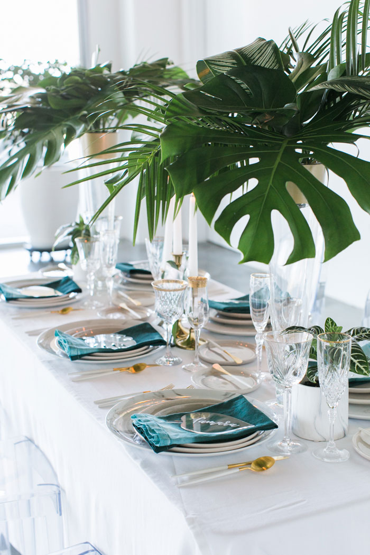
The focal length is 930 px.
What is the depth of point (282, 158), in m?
1.619
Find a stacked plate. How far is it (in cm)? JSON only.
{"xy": [181, 406], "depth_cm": 171.7}
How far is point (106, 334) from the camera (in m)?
2.204
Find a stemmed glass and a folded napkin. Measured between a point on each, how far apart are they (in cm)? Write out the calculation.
Stemmed glass: pixel (333, 385), depth ≈ 153.6 cm
Folded napkin: pixel (178, 436), depth ≈ 156.3 cm
Difference across the image ≈ 26.9 cm
Depth difference = 156.3 - 153.6 = 2.7 cm
Distance = sqrt(difference across the image^2 + depth difference^2) = sqrt(26.9^2 + 2.7^2) = 27.0 cm
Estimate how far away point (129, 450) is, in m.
1.597
